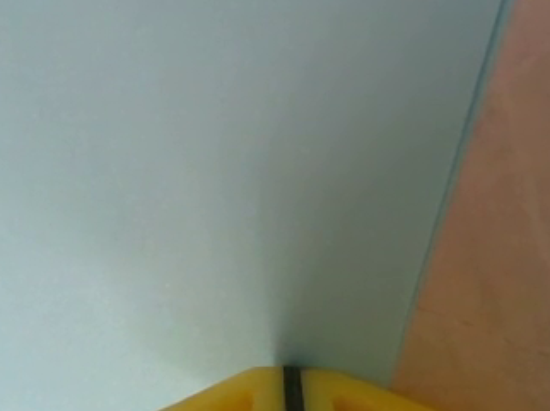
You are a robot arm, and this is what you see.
Measured from the camera, the closer of the surface at (53, 208) and the surface at (272, 72) is the surface at (272, 72).
The Euclidean distance from the surface at (149, 295) to the surface at (48, 36) measures 3.9 cm.
The surface at (0, 28) and the surface at (272, 72) sit about 3.9 cm from each other.
Seen from the camera, the surface at (463, 318) lies at a depth of 7.5 cm.
